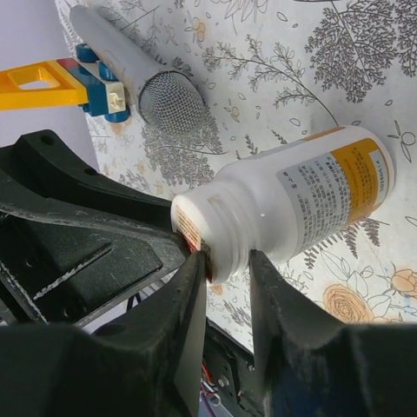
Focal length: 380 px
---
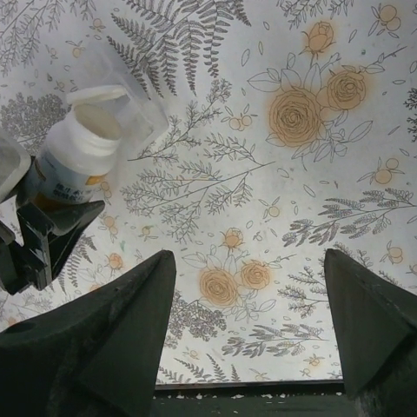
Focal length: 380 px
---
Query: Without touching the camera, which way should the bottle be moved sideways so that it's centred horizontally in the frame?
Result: right
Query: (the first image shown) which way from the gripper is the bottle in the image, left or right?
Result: right
